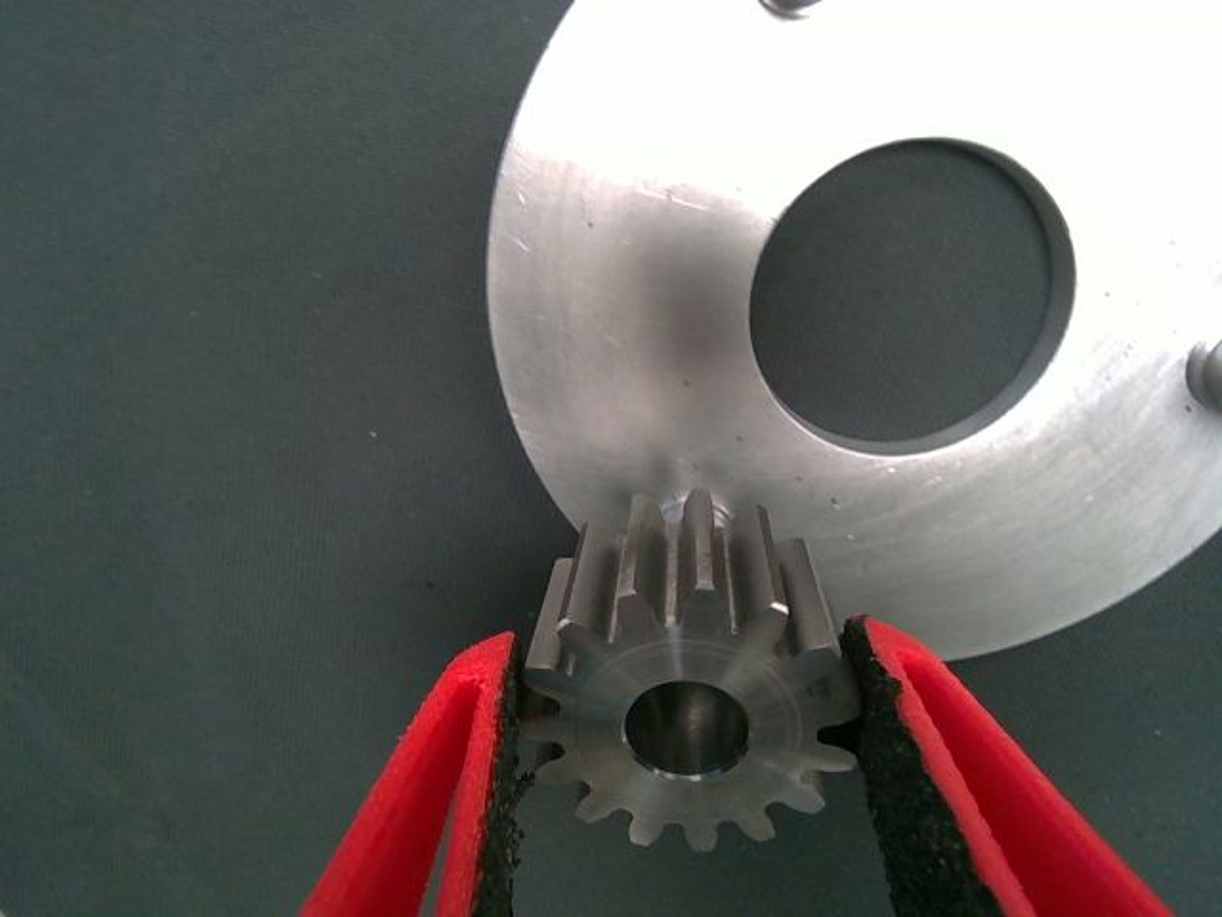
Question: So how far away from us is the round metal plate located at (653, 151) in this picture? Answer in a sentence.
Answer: I'd say 111 mm.

